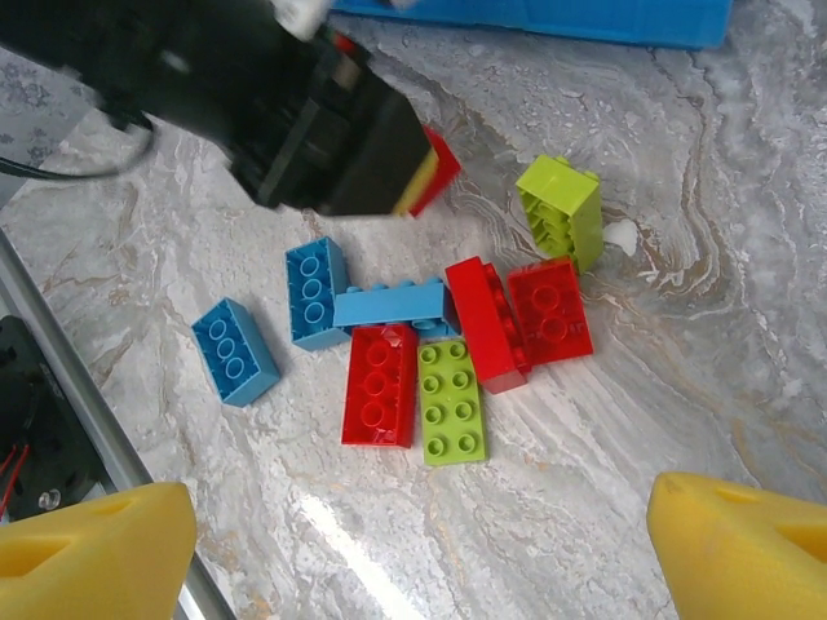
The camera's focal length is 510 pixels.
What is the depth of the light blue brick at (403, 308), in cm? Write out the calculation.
Actual span ~ 6.6 cm
Opposite edges: (335, 308), (454, 308)
Span in pixels = 454 - 335 = 119 px
Distance = focal length * actual span / span in pixels = 510 * 6.6 / 119 = 28.3 cm
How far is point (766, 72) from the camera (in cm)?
27.1
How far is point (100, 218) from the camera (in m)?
0.447
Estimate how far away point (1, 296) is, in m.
0.460
